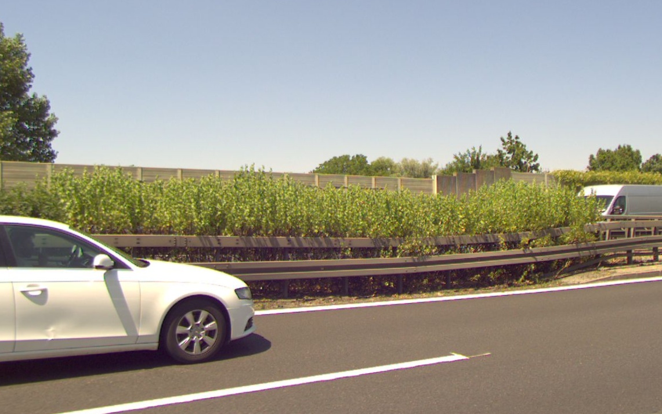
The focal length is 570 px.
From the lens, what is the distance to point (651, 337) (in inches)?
277

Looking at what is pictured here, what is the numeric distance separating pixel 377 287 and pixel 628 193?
59.7 feet

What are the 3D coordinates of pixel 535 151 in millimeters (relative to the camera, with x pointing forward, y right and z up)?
(53795, 19149, 4986)

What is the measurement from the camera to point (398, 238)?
1152 cm

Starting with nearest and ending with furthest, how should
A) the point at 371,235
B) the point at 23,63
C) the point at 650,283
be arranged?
the point at 371,235 < the point at 650,283 < the point at 23,63

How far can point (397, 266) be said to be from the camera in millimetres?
11372

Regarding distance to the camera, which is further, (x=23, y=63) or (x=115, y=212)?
(x=23, y=63)

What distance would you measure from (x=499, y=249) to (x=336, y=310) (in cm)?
562

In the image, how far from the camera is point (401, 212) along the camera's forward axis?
1184 centimetres

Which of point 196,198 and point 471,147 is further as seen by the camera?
point 471,147

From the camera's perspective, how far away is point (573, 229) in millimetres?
14370

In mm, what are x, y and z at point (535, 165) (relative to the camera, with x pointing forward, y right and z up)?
(54579, 19468, 3793)

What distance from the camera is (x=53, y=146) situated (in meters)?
37.1

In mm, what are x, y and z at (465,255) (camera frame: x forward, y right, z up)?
(12433, 2929, -1007)

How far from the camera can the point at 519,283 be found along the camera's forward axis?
487 inches

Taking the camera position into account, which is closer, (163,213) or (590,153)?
(163,213)

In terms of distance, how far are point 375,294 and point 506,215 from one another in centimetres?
427

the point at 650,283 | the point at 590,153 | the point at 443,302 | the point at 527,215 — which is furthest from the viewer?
the point at 590,153

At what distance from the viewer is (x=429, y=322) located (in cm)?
786

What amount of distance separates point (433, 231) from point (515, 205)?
2.77 metres

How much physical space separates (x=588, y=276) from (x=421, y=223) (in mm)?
4523

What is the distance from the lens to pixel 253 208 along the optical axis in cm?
1008

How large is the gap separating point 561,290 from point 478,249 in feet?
6.24
